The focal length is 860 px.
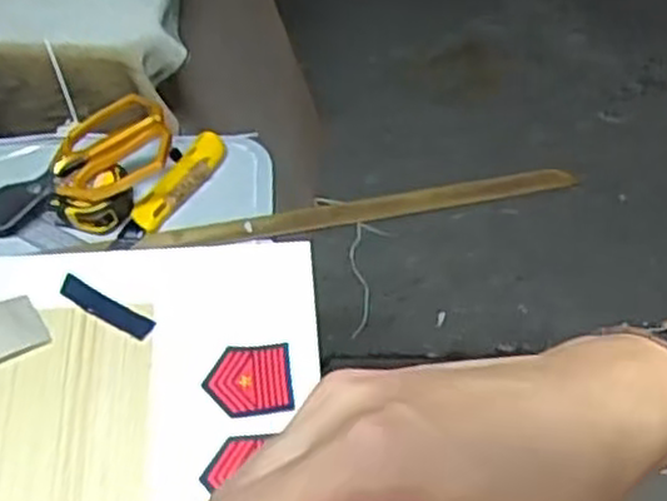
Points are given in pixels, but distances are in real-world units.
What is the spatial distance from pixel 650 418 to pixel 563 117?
1848mm

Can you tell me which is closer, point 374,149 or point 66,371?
point 66,371

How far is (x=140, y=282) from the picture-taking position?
0.769m

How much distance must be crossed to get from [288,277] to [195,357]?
110mm

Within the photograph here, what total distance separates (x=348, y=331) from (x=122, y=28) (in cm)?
77.6

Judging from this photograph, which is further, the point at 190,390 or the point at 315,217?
the point at 315,217

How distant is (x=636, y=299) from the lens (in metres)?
1.696

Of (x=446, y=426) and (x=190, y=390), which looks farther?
(x=190, y=390)

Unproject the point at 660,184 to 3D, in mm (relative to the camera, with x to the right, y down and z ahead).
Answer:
(701, -141, 1829)

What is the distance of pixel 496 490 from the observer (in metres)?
0.221

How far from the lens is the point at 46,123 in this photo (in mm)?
1039

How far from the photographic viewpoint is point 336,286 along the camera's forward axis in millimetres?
1601

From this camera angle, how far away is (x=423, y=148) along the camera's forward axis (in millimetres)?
1918

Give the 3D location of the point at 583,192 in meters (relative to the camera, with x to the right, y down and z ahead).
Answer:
(0.524, -0.122, 1.789)

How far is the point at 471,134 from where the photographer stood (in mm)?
1972

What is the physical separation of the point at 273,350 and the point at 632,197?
1.292 meters

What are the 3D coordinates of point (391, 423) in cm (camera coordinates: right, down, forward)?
(1.5, 4.4, 22.0)

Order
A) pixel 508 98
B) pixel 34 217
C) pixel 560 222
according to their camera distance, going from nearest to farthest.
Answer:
pixel 34 217, pixel 560 222, pixel 508 98

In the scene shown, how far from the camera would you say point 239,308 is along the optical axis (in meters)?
0.751

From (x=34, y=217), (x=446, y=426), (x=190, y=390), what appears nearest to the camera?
(x=446, y=426)

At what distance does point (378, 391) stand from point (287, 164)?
150.3cm

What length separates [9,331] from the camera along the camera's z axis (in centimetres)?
72.2

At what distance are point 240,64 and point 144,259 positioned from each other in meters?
0.840
